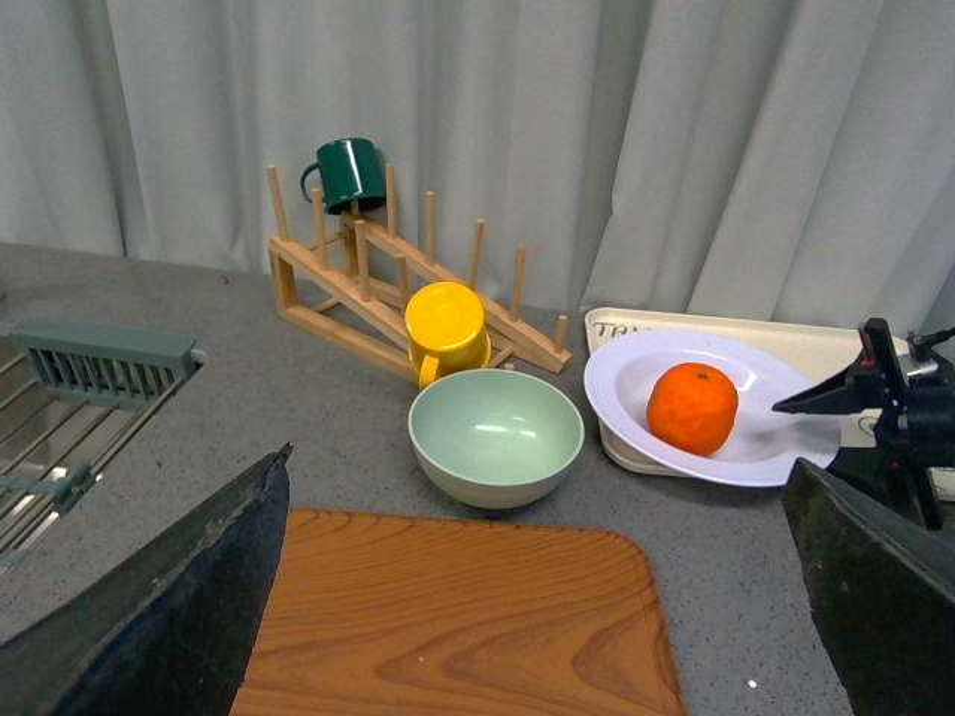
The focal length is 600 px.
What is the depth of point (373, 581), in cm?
39.6
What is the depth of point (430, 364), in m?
0.511
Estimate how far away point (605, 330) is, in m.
0.709
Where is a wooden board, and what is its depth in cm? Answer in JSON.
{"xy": [399, 615], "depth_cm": 37.6}
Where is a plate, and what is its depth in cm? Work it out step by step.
Position in the image: (761, 451)
Opposite edges: (587, 366), (838, 449)
Apparent size = √((838 − 587)² + (449 − 366)²) = 264 px
True size ≈ 22.1 cm
Distance = focal length × true size / apparent size = 600 × 22.1 / 264 = 50.2 cm
